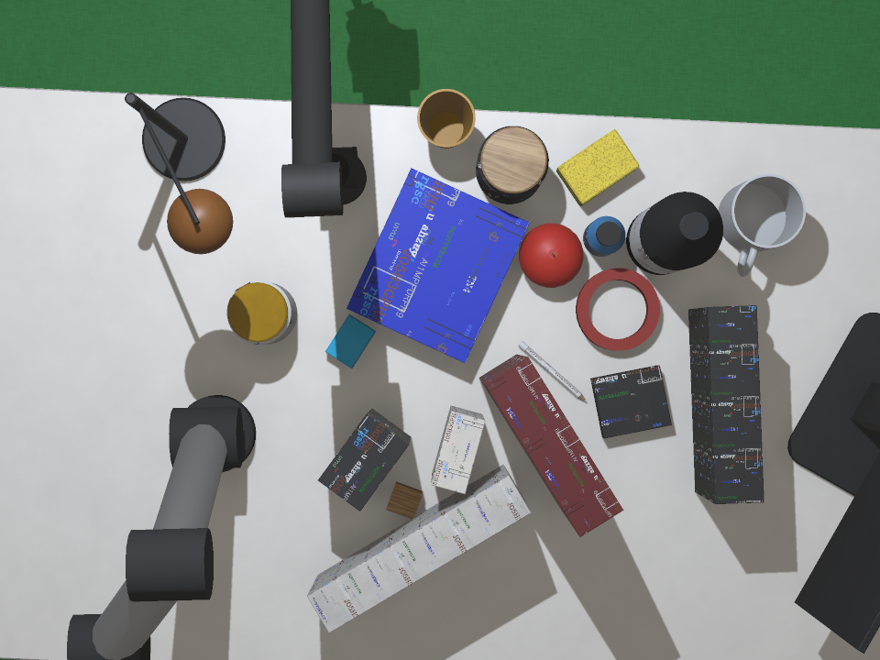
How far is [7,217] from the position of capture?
2250 millimetres

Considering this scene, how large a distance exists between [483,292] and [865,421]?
1.635ft

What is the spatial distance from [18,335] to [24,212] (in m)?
0.158

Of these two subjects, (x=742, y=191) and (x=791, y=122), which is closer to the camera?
(x=742, y=191)

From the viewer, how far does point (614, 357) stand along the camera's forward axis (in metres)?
2.249

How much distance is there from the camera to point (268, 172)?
225.0cm

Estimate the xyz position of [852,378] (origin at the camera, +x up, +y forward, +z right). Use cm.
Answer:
(-6.2, 223.8, 52.7)

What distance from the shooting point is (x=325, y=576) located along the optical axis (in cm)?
216.4

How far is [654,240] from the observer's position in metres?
2.008

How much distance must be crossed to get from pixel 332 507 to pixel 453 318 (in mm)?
294

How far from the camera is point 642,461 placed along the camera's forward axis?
2248 millimetres

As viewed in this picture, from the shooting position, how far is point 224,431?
2103 millimetres

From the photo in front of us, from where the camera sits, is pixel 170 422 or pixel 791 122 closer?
pixel 170 422

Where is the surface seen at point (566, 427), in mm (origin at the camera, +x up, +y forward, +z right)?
(-108, 1938, 140)

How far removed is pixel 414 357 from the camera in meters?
2.249

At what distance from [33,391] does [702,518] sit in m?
0.876

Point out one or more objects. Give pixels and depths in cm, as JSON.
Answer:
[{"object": "block", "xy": [404, 500], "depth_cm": 221.9}, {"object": "ball", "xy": [208, 218], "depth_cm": 185.2}]

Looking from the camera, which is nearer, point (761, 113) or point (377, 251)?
point (377, 251)
